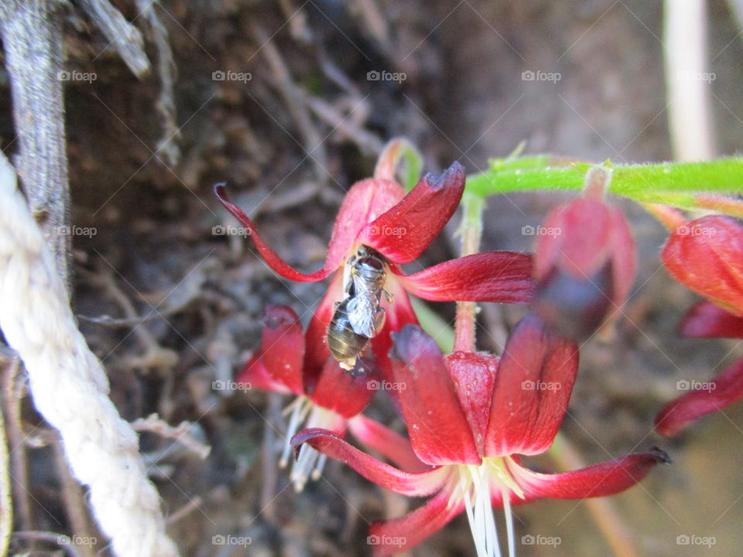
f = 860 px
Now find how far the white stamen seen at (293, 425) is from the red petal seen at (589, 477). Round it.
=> 2 cm.
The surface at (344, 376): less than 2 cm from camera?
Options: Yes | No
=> No
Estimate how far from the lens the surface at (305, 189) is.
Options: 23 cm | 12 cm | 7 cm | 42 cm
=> 7 cm
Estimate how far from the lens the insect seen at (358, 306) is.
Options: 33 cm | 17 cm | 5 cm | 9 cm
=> 5 cm
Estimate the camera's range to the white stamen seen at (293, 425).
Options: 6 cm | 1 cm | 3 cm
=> 6 cm
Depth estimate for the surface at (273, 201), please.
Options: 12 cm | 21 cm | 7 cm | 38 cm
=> 7 cm
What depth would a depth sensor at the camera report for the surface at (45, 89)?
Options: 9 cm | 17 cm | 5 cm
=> 5 cm
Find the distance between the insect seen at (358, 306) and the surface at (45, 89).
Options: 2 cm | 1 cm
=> 2 cm
